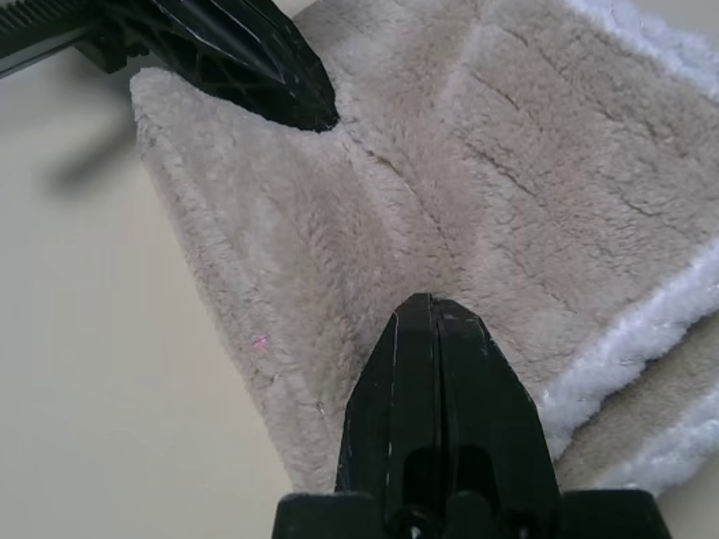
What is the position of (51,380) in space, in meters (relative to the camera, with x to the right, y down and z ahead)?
(-0.073, 0.026, 0.128)

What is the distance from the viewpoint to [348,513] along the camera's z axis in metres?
0.06

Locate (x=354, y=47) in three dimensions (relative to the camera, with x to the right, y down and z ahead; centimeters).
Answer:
(-0.2, -6.6, 15.9)

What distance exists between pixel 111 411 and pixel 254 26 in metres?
0.11

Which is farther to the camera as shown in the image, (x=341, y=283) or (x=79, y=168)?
(x=79, y=168)

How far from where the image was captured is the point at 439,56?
15.0 cm

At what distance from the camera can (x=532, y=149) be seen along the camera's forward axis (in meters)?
0.13

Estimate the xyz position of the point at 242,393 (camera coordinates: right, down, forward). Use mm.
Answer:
(-28, 29, 127)

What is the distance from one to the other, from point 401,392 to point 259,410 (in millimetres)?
54

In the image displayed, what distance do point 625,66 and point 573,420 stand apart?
0.09 meters

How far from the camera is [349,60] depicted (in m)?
0.16

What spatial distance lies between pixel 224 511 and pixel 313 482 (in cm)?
2.3

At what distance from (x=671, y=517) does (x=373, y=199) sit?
0.324ft

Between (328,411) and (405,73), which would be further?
(405,73)

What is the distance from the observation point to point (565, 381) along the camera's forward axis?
3.86 inches

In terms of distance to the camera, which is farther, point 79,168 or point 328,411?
point 79,168

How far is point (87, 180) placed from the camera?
166mm

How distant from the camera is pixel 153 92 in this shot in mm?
142

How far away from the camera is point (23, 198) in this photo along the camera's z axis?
16.1cm

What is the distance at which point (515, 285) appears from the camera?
11.6 cm

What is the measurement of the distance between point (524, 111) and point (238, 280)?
82 mm
